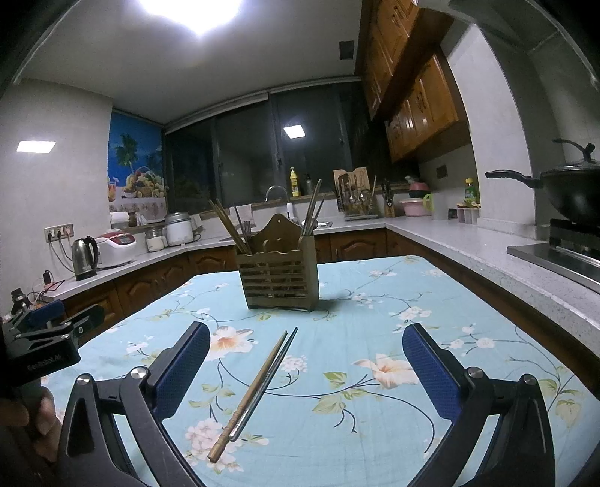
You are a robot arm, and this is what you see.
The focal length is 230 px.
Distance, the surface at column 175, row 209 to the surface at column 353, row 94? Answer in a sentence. The distance separating the surface at column 175, row 209 and the surface at column 353, row 94 is roughly 228 centimetres.
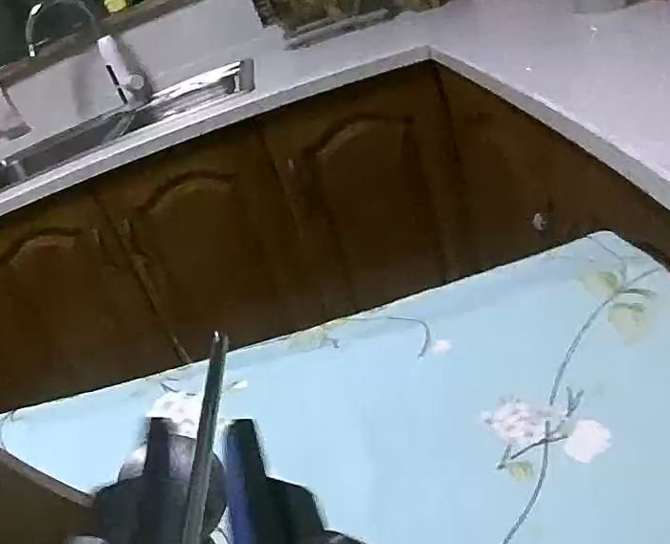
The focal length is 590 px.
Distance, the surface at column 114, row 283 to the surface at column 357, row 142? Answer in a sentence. The distance separating the surface at column 114, row 283 and the surface at column 357, row 142 is roughly 59 centimetres.
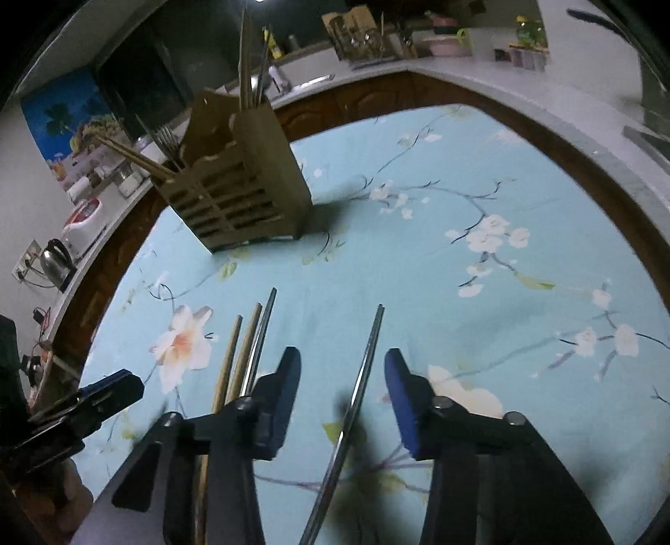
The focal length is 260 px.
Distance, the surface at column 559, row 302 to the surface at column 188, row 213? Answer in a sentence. The distance separating the surface at column 559, row 302 and the surface at column 188, row 213 is roughly 36 centimetres.
